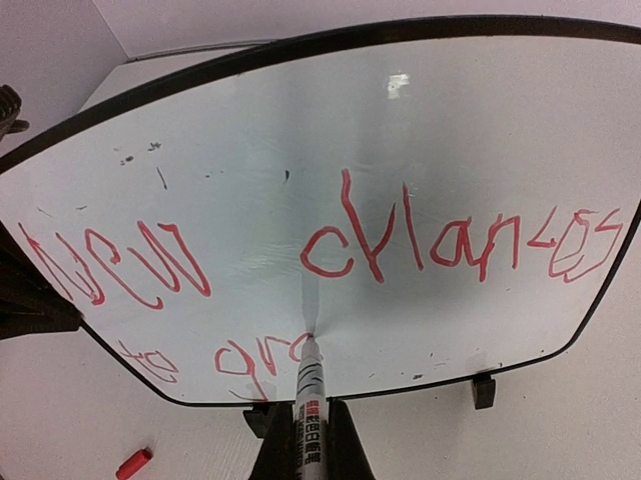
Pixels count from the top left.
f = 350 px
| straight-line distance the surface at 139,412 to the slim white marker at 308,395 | 248 millimeters |
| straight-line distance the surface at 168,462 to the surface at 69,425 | 132 millimeters |
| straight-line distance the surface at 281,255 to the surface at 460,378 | 160 millimeters |
